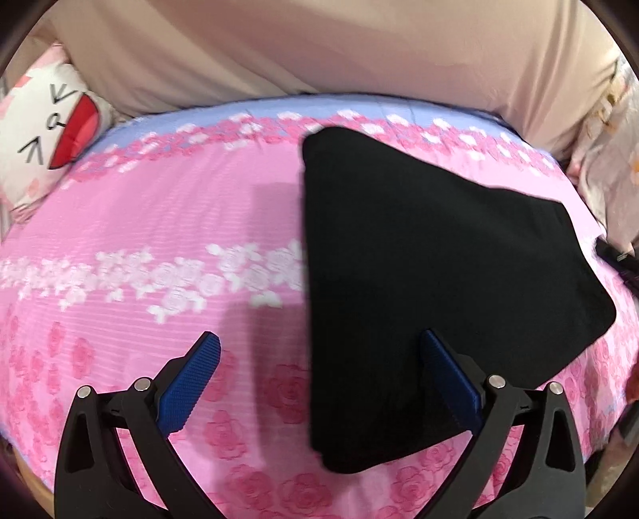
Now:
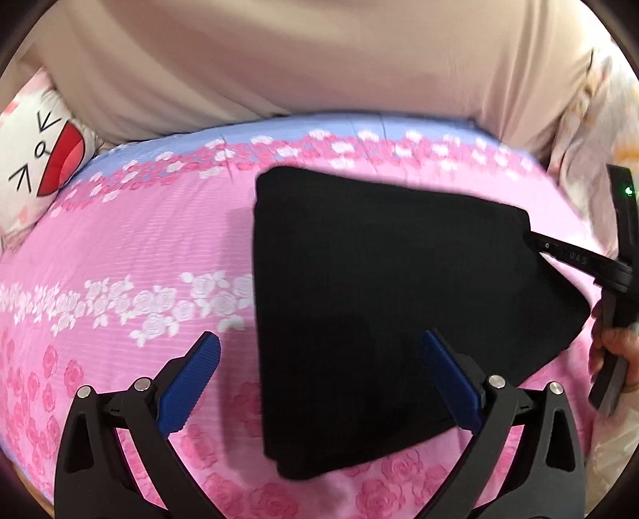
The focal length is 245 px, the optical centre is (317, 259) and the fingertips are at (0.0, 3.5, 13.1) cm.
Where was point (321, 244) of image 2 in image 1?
[370, 218]
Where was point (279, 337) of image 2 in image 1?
[329, 315]
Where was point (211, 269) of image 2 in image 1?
[241, 242]
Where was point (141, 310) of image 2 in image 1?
[162, 283]
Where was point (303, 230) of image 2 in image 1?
[350, 202]
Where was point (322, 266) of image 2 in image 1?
[372, 240]
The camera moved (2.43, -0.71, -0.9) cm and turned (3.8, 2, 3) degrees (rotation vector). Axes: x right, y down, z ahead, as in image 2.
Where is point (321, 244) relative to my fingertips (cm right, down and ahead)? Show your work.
In image 1: (370, 218)
Lens distortion: small
Corrected for the turn = (370, 218) rotated by (-3.8, -2, -3) degrees = (359, 232)
Parallax in x = 359 - 321 = 38 px
Pixels from centre = 359 - 317 = 42 px
Depth = (focal length · move right - pixels from centre · move ahead) / parallax = (245 · 2.43 - 42 · (-0.9)) / 38 = (595.35 - (-37.8)) / 38 = 633.15 / 38 = 16.7 cm
Right of the camera = (x - centre x) · depth / focal length = (321 - 317) · 16.7 / 245 = 0.3 cm
Down from the camera = (y - centre y) · depth / focal length = (244 - 259) · 16.7 / 245 = -1.0 cm
From the fingertips = (right, down, depth) - fingertips = (0.3, -1.0, 16.7) - (0.0, 3.5, 13.1) = (0.3, -4.5, 3.6) cm
If I closed now, would that point be between the fingertips? no
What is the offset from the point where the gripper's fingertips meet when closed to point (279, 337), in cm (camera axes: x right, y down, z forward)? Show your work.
In image 1: (329, 315)
Lens distortion: small
Corrected for the turn = (329, 315) rotated by (-3.8, -2, -3) degrees = (324, 332)
Parallax in x = 324 - 279 = 45 px
Pixels from centre = 324 - 317 = 7 px
Depth = (focal length · move right - pixels from centre · move ahead) / parallax = (245 · 2.43 - 7 · (-0.9)) / 45 = (595.35 - (-6.3)) / 45 = 601.65 / 45 = 13.4 cm
Right of the camera ≈ -2.2 cm
Down from the camera ≈ 4.5 cm
From the fingertips = (right, down, depth) - fingertips = (-2.2, 4.5, 13.4) - (0.0, 3.5, 13.1) = (-2.2, 1.0, 0.3) cm
If I closed now, would that point be between the fingertips? maybe
